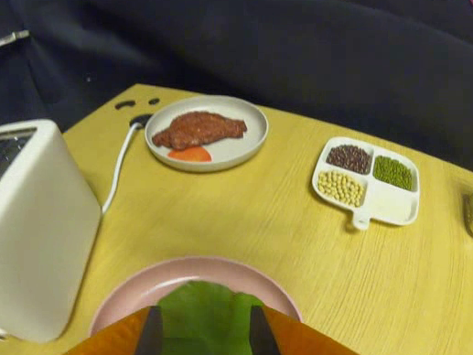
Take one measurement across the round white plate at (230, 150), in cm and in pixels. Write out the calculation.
Actual size ≈ 20.0 cm
Opposite edges: (145, 133), (266, 133)
Size in pixels = 266 − 145 = 121 px
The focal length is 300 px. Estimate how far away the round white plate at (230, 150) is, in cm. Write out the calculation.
Distance from the camera = focal length × actual size / size in pixels = 300 × 20.0 / 121 = 49.6 cm
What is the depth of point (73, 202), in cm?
29.6
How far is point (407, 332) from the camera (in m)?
0.235
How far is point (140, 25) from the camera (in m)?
0.549
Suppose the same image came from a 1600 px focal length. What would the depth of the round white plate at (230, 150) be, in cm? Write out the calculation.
Distance from the camera = focal length × actual size / size in pixels = 1600 × 20.0 / 121 = 264.5 cm
